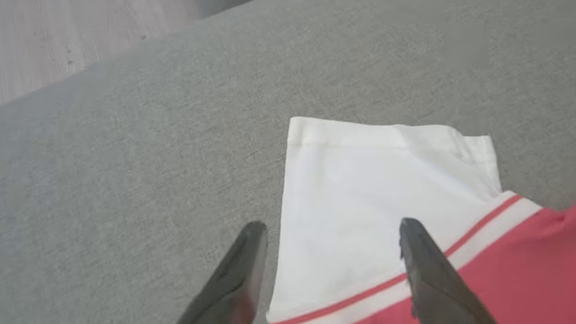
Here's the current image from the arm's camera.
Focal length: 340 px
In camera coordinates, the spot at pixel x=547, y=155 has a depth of 0.189 m.
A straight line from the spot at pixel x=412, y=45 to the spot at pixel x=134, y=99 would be 0.199 m long.
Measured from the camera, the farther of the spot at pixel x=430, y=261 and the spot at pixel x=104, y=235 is the spot at pixel x=104, y=235.
